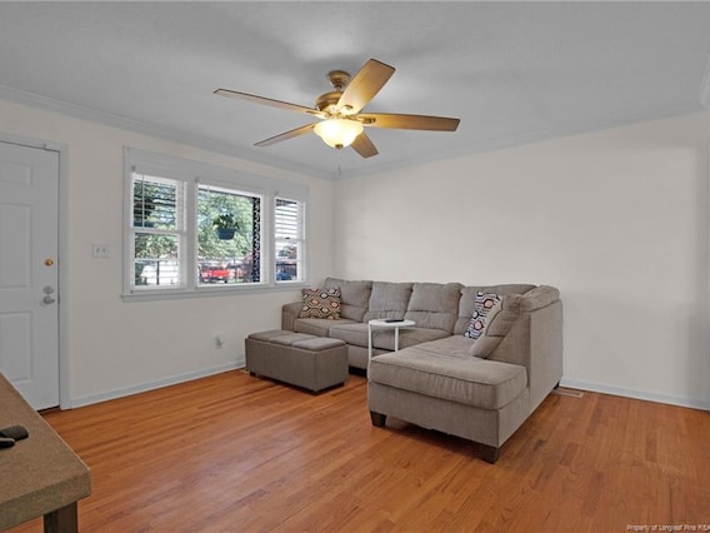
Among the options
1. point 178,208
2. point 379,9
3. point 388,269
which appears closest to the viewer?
point 379,9

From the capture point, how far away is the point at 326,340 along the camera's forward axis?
3.95 metres

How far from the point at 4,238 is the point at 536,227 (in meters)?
4.57

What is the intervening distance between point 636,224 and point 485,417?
93.3 inches

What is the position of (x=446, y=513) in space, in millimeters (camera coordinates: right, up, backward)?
(444, -1191, -1942)

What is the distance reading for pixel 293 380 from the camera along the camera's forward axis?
12.5 feet

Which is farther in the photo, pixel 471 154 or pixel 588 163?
pixel 471 154

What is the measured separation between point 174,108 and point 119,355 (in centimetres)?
223

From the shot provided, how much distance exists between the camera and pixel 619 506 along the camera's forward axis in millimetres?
1976

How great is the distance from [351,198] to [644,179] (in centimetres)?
336

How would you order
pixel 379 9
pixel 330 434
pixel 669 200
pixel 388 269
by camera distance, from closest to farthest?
pixel 379 9, pixel 330 434, pixel 669 200, pixel 388 269

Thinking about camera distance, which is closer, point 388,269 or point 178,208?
point 178,208

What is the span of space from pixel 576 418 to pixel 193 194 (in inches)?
160

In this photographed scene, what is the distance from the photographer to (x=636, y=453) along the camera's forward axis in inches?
98.3

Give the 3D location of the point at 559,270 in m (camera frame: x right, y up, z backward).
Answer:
(1.98, -0.04, -3.89)

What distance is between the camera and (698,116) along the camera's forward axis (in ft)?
10.7

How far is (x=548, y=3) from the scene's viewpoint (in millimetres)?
2006

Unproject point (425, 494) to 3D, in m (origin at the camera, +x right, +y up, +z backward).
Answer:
(0.37, -1.19, -2.10)

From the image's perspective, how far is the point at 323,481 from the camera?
7.31 ft

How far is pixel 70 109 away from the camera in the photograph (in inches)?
132

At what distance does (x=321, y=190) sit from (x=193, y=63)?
3145 millimetres

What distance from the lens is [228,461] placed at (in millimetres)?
2466

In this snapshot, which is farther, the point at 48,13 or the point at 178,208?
the point at 178,208
